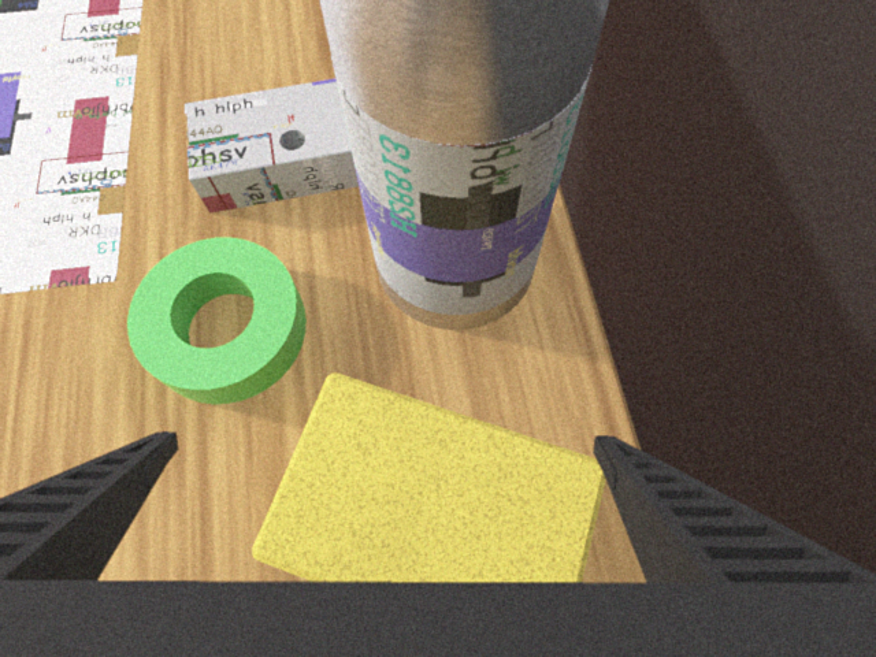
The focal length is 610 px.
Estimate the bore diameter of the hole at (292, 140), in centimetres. 1.1
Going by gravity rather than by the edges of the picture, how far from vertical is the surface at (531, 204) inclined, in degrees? 0
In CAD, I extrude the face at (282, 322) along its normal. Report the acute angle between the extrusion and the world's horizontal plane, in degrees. 90
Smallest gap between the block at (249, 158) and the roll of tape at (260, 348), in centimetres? 2.6
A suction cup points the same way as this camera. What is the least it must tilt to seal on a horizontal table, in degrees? 23
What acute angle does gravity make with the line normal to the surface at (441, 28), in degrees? 61
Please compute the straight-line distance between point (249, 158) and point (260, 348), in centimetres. 8.4
